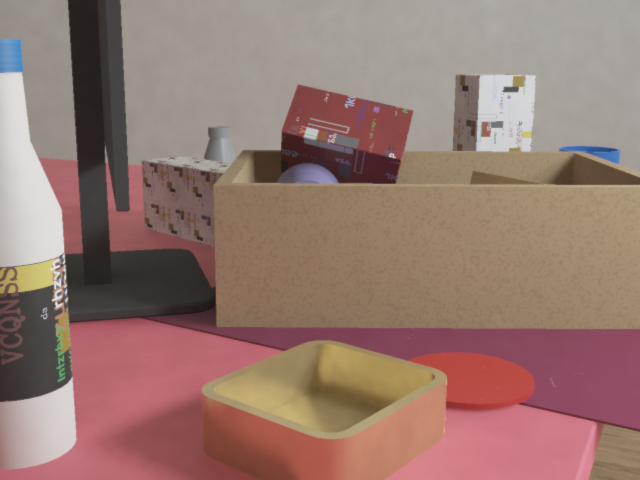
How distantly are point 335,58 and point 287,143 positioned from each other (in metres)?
3.125

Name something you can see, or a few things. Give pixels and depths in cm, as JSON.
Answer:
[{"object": "monitor", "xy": [132, 271], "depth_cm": 81.8}, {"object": "coaster", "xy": [480, 380], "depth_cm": 56.1}]

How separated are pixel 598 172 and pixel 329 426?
0.462 metres

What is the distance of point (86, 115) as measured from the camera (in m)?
0.735

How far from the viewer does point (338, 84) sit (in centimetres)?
388.4

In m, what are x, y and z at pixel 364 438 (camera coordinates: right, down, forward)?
(0.023, 0.102, 0.418)

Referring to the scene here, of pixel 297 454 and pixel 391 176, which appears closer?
pixel 297 454

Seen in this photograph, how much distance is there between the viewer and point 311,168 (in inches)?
32.08

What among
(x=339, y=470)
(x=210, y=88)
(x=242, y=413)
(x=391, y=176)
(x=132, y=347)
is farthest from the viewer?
(x=210, y=88)

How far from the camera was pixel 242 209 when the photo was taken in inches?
25.99

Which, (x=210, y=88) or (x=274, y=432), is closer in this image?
(x=274, y=432)

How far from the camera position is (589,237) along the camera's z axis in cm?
66.5

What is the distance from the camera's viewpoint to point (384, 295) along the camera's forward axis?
0.676 meters

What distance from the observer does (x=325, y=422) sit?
19.73 inches

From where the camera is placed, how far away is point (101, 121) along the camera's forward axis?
2.426 feet

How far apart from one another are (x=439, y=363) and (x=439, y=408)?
0.116 metres

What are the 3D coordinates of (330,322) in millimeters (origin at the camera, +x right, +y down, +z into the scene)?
(9, 69, 681)

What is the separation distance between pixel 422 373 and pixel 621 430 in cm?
179.5
